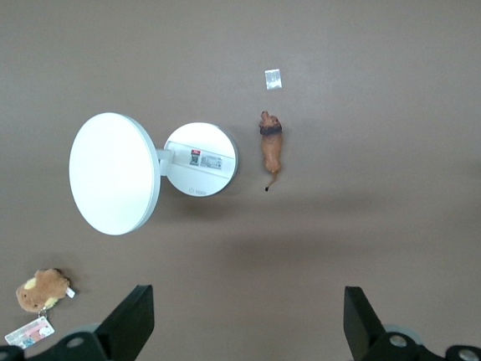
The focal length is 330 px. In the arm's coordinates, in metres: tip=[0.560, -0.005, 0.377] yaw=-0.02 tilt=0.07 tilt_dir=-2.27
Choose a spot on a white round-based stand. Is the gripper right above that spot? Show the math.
White round-based stand: pixel (118, 167)
Spot straight below the gripper: (273, 176)
Error right in the image ≈ -0.137 m
Error up in the image ≈ 0.048 m
Image right, in the arm's axes = (cos(yaw), sin(yaw)) = (cos(-0.02), sin(-0.02)) = (1.000, -0.020)
Image up, in the arm's axes = (-sin(yaw), cos(yaw)) = (0.020, 1.000)
Move = error right × image right + error up × image up = -0.137 × (1.000, -0.020) + 0.048 × (0.020, 1.000) = (-0.136, 0.051) m
Goal = tip + move = (0.560, -0.005) + (-0.136, 0.051) = (0.424, 0.046) m
Length of the move = √((-0.136)² + 0.051²) = 0.145 m
Lined up (within 0.02 m)? 0.145 ≥ 0.02, so no
